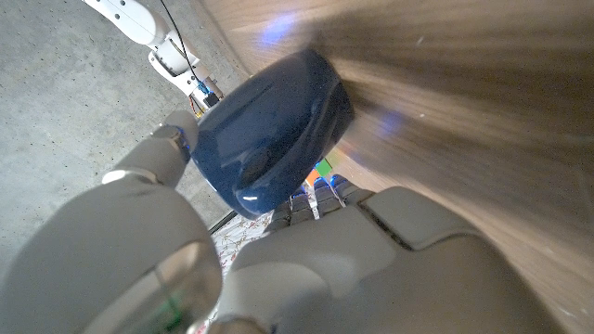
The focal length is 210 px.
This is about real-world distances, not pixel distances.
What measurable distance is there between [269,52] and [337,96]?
0.156 metres

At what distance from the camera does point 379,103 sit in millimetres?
122

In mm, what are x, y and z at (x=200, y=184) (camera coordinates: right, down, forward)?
(-470, 59, 1069)

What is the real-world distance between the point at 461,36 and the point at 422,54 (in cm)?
1.5

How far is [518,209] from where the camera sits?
8.4 centimetres

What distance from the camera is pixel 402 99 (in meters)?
0.103

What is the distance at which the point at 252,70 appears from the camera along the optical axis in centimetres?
45.1

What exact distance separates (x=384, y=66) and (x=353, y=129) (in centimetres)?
8.2

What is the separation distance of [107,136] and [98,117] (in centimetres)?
7.3

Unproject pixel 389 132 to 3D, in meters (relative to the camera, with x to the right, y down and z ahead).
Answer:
(0.061, -0.023, 0.132)

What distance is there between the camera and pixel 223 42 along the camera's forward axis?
60.0cm

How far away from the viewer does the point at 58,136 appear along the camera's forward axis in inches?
30.85

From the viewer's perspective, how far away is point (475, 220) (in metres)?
0.112

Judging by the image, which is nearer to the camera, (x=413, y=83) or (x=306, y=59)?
(x=413, y=83)

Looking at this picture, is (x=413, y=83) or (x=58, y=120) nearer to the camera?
(x=413, y=83)

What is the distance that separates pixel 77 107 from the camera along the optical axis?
0.767 m

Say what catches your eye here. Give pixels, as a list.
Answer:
- mug (274, 131)

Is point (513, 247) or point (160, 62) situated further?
point (160, 62)
